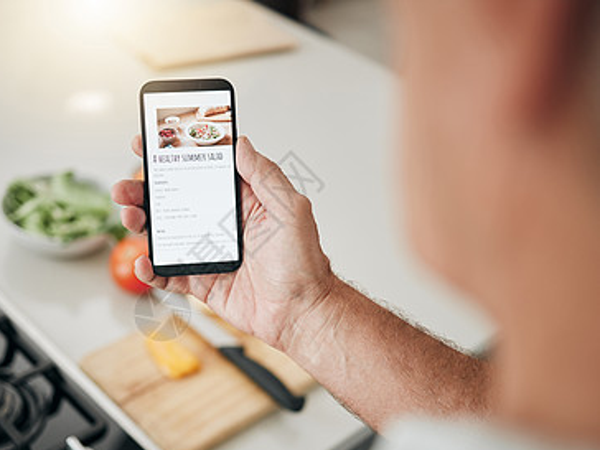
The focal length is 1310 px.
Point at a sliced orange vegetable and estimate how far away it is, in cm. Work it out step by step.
Position in the image: (172, 358)
Edge pixels: (145, 343), (196, 370)
Size in the image = √((196 − 145)² + (370 − 343)²) = 58 px
Real size ≈ 6.5 cm
Distance = focal length × real size / size in the image = 1310 × 6.5 / 58 = 146.8 cm
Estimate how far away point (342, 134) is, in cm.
192.8
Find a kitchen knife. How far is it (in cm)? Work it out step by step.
Position in the image: (246, 363)
Edge pixels: (192, 315), (300, 409)
Size in the image = √((300 − 192)² + (409 − 315)²) = 143 px
Real size ≈ 16.2 cm
Distance = focal length × real size / size in the image = 1310 × 16.2 / 143 = 148.4 cm
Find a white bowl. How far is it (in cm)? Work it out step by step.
Position in the image: (53, 243)
Edge pixels: (4, 221), (109, 244)
Size in the image = √((109 − 4)² + (244 − 221)²) = 107 px
Real size ≈ 13.4 cm
Distance = focal length × real size / size in the image = 1310 × 13.4 / 107 = 164.1 cm
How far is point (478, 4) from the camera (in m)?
0.802
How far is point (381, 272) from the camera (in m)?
1.680
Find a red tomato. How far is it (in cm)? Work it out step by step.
Position in the image: (126, 264)
Edge pixels: (127, 238), (127, 290)
Size in the image = 290 − 238 = 52 px
Real size ≈ 6.4 cm
Distance = focal length × real size / size in the image = 1310 × 6.4 / 52 = 161.2 cm
